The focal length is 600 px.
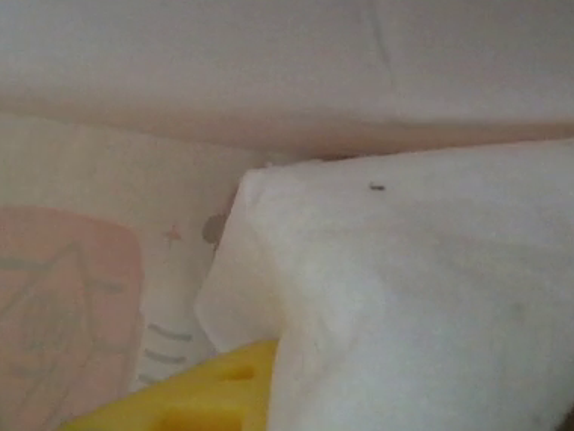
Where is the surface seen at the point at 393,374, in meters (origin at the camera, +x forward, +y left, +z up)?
(0.057, -0.010, -0.015)

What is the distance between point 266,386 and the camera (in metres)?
0.076

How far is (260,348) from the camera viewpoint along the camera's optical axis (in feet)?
0.287

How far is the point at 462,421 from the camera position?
56 mm

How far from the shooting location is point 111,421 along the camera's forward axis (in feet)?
0.227

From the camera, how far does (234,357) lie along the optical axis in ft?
0.283

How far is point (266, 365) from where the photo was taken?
82mm

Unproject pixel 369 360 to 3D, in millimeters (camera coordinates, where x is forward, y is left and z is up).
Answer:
(59, -8, -14)

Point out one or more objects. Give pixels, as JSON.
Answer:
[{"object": "folded white napkin", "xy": [456, 312]}]

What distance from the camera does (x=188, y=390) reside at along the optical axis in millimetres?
76

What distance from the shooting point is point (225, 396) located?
75 millimetres
